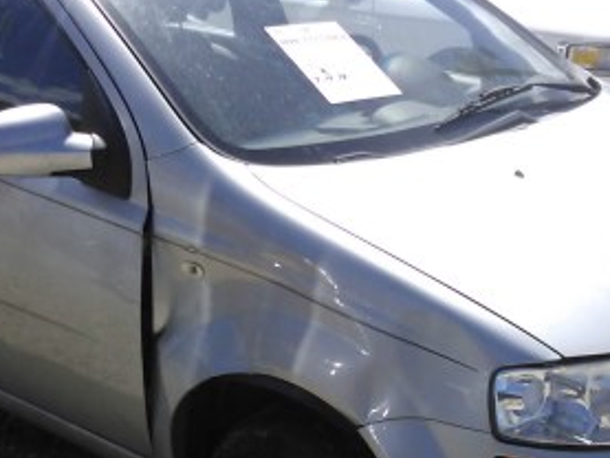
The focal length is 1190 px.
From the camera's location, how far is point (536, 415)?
2355 mm

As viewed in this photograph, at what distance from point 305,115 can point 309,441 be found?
91cm

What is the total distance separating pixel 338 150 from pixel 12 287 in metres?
1.01

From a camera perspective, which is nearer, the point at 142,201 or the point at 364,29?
the point at 142,201

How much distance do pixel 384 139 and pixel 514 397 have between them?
37.5 inches

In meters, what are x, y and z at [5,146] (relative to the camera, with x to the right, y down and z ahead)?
(-0.71, -0.19, 2.91)

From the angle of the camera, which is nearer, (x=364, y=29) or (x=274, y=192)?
(x=274, y=192)

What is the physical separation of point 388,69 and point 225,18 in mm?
475

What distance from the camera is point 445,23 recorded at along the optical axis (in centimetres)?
382

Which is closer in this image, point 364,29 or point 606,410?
point 606,410

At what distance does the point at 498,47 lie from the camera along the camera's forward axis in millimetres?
3799

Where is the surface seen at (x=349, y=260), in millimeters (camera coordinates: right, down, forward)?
(96, 70, 2577)

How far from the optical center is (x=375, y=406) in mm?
2470

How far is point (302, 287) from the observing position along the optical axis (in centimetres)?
262

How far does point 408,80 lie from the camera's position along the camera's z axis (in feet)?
11.2

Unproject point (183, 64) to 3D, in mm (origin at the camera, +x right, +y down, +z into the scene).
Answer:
(-309, -417, 3117)

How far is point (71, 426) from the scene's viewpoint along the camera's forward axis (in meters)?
3.37

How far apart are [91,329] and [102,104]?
577mm

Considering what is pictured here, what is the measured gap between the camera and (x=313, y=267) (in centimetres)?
262

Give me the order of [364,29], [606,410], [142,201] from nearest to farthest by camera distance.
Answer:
[606,410] < [142,201] < [364,29]

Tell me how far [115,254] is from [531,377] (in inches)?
45.2

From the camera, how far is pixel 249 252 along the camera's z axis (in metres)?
2.73

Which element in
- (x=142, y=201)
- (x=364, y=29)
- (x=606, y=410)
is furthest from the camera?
(x=364, y=29)
